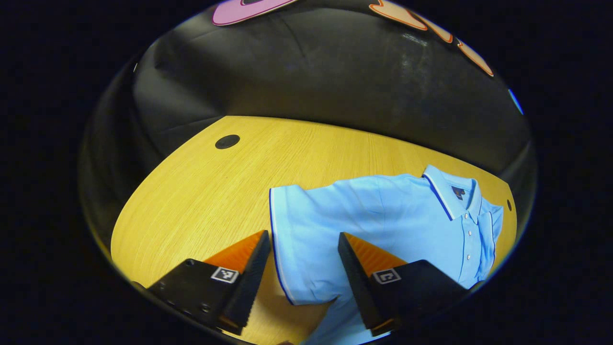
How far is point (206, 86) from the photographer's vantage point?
27.1cm

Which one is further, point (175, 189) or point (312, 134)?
point (312, 134)

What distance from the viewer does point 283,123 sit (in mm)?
310

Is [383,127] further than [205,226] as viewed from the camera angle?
Yes

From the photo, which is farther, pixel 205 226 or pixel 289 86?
pixel 289 86

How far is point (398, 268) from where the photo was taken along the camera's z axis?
0.07m

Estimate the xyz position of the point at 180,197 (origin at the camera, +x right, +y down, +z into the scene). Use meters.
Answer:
(-0.183, 0.037, 0.163)

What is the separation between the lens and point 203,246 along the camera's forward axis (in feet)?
0.39

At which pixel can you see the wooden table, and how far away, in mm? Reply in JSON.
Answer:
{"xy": [201, 191], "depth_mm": 173}

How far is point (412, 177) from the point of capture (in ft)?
0.63

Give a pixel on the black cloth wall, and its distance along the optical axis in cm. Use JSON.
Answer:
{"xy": [311, 72], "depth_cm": 21.9}

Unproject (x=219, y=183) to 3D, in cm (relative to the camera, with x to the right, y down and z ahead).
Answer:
(-12.0, 1.4, 18.5)

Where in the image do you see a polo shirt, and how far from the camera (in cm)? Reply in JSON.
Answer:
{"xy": [383, 215], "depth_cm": 15.8}

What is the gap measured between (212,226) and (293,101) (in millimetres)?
289

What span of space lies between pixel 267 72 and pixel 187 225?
1.060 feet

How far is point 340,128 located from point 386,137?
3.97 inches

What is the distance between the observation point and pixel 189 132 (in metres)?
0.37

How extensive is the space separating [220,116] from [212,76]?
0.471ft

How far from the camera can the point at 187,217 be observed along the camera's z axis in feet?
0.46

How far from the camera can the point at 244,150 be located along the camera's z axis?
0.24 meters
